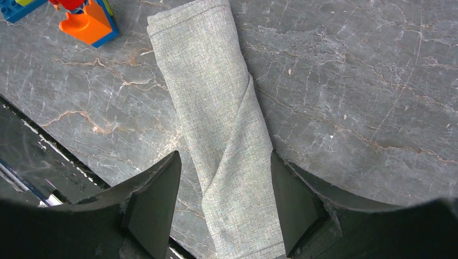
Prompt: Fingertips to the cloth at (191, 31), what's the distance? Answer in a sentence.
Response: It's 15.2 cm.

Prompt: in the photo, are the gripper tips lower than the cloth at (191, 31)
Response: Yes.

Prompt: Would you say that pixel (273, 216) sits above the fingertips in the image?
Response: No.

